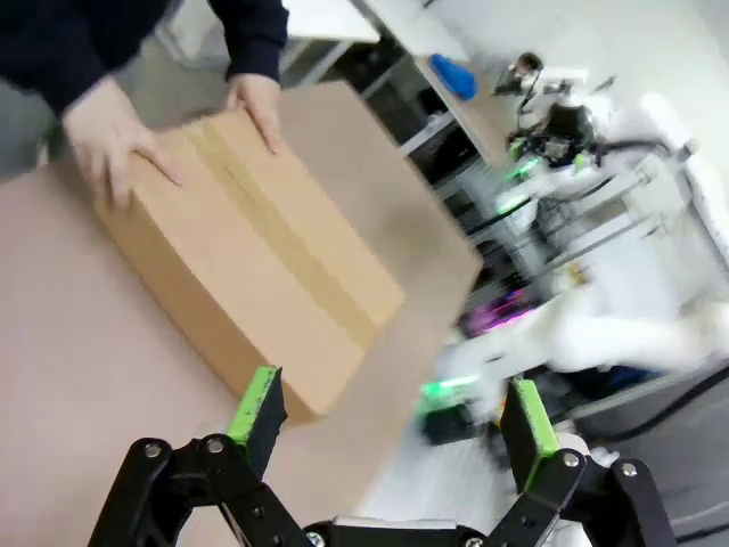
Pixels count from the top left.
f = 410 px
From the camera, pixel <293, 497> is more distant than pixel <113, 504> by 36cm.
